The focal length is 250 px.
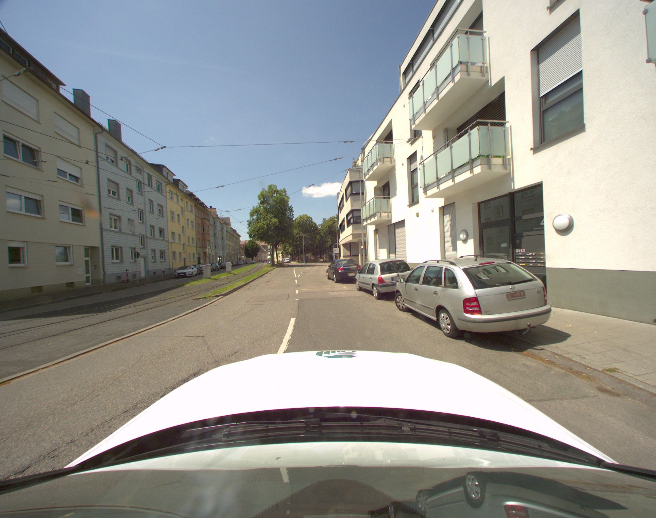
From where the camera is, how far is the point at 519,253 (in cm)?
699

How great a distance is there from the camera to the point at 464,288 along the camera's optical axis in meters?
4.16

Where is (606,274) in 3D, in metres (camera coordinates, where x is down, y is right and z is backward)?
(0.33, 5.50, -4.93)

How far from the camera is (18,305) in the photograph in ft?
38.9

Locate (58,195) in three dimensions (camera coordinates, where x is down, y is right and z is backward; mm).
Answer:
(-4178, -18798, -16848)

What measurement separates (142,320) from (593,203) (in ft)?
38.0

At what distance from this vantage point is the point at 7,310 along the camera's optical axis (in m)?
11.0

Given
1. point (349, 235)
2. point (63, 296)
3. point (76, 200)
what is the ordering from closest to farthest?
1. point (63, 296)
2. point (76, 200)
3. point (349, 235)

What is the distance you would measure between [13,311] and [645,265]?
2028 cm

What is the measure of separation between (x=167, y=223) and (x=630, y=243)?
1675 inches

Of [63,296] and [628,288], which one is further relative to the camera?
[63,296]

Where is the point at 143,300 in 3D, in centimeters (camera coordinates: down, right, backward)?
(203, -903, -1172)

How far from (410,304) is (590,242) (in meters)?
3.93

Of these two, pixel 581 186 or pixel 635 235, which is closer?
pixel 635 235

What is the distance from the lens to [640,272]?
4.43 m

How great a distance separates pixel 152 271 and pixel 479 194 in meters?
34.8

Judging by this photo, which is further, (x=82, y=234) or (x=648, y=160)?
(x=82, y=234)

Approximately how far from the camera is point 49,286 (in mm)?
15811

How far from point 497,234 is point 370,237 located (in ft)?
36.2

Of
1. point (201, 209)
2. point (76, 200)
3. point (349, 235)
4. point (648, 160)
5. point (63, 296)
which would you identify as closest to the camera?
point (648, 160)

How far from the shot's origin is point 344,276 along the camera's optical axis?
15.0m

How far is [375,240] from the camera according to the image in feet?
61.8

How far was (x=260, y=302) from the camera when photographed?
945cm
